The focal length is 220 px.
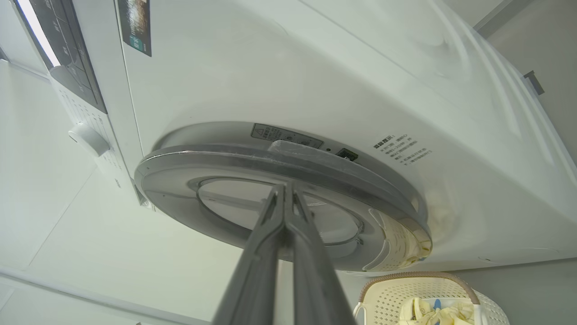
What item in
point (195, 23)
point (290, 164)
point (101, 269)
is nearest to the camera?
point (195, 23)

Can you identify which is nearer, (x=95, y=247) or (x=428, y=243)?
(x=428, y=243)

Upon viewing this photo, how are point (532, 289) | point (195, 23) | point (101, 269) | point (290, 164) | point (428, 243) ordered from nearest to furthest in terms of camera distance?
1. point (195, 23)
2. point (290, 164)
3. point (428, 243)
4. point (532, 289)
5. point (101, 269)

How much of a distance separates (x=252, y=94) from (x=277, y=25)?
0.192 feet

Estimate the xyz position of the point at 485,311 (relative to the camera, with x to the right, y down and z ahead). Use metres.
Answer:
(0.319, 0.242, 0.342)

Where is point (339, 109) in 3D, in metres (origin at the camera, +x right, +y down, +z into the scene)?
(0.041, -0.041, 0.175)

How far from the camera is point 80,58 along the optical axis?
19.6 cm

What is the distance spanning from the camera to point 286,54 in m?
0.15

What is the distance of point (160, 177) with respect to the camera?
0.918ft

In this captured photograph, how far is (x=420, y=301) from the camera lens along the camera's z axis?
0.47 metres

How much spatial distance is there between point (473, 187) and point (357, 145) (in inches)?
4.96

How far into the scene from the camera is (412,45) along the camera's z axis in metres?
0.22

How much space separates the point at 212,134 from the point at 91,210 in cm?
95.7

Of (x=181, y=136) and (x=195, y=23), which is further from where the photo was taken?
(x=181, y=136)

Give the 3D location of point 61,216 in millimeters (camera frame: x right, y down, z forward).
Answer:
(-862, 212, 818)

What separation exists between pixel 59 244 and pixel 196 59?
1.05 metres

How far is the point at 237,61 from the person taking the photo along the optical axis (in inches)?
6.30

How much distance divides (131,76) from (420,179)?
287mm

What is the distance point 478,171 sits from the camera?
0.20 m

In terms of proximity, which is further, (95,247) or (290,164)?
(95,247)

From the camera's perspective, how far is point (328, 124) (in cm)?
19.0

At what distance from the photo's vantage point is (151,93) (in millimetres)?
208

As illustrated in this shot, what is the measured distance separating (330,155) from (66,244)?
108.4 cm
